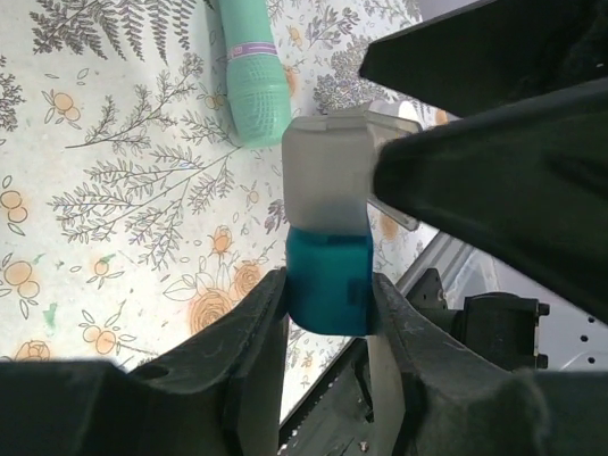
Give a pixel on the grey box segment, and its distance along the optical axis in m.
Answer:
(330, 175), 0.118 m

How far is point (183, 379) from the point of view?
0.07 m

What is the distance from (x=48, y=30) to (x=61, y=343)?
16.9cm

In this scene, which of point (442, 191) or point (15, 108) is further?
point (15, 108)

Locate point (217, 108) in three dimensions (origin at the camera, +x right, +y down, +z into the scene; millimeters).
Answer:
(-62, -87, 360)

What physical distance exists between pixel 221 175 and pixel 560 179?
0.951 feet

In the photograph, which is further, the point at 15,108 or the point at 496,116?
the point at 15,108

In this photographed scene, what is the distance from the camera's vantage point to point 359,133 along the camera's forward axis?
114mm

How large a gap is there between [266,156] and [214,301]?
0.12 m

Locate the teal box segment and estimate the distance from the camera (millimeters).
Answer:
(330, 281), 125 millimeters

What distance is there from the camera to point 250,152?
38.3 cm

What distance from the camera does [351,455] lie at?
0.45m

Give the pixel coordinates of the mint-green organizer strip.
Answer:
(249, 44)

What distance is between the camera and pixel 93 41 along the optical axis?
11.42 inches

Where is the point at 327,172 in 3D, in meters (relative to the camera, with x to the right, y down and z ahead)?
(0.006, -0.013, 0.118)

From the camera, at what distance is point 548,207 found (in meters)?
0.09

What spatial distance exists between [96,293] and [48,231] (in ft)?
0.14

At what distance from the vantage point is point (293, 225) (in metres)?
0.13

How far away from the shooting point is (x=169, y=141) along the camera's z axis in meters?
0.33

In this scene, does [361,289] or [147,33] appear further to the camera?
[147,33]
